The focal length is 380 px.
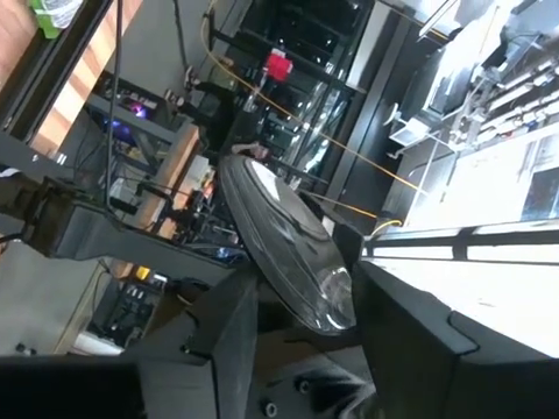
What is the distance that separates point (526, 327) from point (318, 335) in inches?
108.54

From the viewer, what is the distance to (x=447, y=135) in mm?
4471

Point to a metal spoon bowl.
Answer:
(285,262)

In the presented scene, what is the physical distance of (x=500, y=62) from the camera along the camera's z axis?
3766mm

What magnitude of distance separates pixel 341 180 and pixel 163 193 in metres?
3.796

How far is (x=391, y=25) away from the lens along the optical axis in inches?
213.09

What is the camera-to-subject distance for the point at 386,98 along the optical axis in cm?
538.4

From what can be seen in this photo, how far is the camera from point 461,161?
13.296 feet

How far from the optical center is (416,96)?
507.6cm

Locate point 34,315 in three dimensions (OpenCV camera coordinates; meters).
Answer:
(-2.072, 0.900, 3.130)

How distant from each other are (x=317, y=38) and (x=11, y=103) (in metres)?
5.436

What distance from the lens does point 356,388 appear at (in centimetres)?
15.9

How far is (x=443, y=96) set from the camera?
14.866ft

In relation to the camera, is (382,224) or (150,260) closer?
(150,260)

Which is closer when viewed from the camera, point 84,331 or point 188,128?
point 188,128

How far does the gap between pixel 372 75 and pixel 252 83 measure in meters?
1.760

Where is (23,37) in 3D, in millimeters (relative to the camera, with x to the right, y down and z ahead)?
(-303, -203, 441)

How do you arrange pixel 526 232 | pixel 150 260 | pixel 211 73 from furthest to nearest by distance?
pixel 211 73
pixel 526 232
pixel 150 260
